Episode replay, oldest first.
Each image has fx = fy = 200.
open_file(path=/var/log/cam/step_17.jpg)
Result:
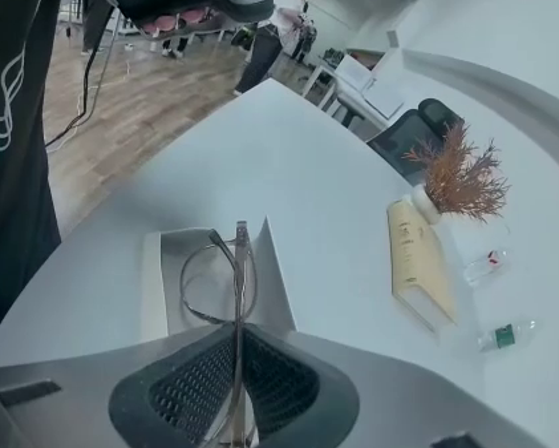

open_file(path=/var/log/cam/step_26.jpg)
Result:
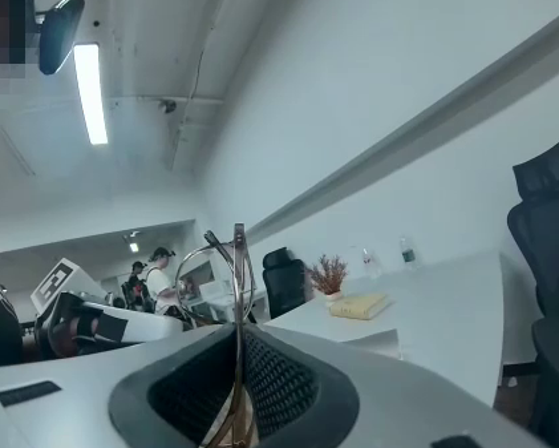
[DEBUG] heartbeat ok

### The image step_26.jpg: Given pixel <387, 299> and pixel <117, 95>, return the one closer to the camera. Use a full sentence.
Of pixel <387, 299> and pixel <117, 95>, the shallower in depth is pixel <387, 299>.

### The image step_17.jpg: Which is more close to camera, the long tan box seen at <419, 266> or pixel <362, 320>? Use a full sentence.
Looking at the long tan box seen at <419, 266> and pixel <362, 320>, the camera sits closer to pixel <362, 320>.

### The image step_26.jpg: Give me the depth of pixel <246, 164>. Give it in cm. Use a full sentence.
From the lens, pixel <246, 164> is about 200.9cm away.

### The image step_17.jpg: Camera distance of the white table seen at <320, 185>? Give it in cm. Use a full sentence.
The camera depth at the white table seen at <320, 185> is 32.5cm.

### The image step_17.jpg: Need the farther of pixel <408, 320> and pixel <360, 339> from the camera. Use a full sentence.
Between pixel <408, 320> and pixel <360, 339>, the more distant from the lens is pixel <408, 320>.

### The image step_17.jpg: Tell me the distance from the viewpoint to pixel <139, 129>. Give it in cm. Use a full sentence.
The camera is separated from pixel <139, 129> by 113.4cm.

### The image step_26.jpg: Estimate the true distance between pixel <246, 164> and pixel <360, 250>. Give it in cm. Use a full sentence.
Measured point to point, pixel <246, 164> and pixel <360, 250> are 136.1cm apart.

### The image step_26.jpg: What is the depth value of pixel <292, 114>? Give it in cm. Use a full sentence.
The distance from the camera to pixel <292, 114> comes out to 144.0cm.

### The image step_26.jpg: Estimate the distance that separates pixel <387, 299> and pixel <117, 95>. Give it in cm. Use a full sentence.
From pixel <387, 299> to pixel <117, 95> it is 283.0cm.

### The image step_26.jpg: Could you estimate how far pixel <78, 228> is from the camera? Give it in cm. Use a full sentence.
Pixel <78, 228> sits 198.2cm from the camera.

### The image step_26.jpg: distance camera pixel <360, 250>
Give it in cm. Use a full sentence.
Pixel <360, 250> sits 136.1cm from the camera.

